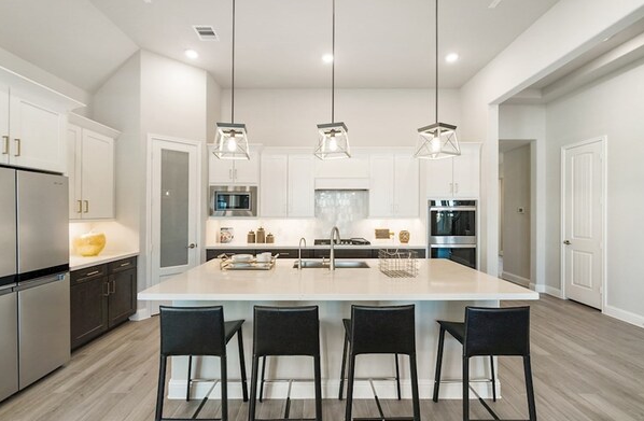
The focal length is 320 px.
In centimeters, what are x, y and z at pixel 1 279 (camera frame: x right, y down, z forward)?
(-242, 52, 239)

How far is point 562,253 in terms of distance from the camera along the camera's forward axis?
5334 millimetres

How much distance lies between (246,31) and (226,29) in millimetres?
233

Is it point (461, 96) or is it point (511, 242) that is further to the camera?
point (511, 242)

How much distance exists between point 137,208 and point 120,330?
1.56 meters

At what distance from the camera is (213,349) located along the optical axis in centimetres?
192

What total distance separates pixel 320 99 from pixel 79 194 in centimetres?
382

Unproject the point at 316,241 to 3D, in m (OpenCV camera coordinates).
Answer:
(-0.10, 0.52, 5.27)

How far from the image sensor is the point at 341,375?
244 centimetres

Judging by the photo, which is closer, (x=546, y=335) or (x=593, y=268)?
(x=546, y=335)

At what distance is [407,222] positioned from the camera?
5.45m

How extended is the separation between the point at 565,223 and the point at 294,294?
212 inches

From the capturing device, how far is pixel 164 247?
4.50 meters

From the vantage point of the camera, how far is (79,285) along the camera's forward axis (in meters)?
3.33

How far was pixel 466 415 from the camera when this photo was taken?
74.1 inches

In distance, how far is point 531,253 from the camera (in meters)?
5.91

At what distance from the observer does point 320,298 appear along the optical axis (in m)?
2.03

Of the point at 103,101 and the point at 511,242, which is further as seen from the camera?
the point at 511,242

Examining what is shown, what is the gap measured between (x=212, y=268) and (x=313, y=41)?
10.1 ft

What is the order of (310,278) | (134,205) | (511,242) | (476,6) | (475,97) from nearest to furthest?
(310,278), (476,6), (134,205), (475,97), (511,242)

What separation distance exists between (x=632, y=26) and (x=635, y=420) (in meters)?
4.00

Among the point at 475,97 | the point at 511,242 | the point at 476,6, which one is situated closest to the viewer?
the point at 476,6

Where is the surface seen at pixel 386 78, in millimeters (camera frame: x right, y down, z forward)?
(1044, -2155, 5191)
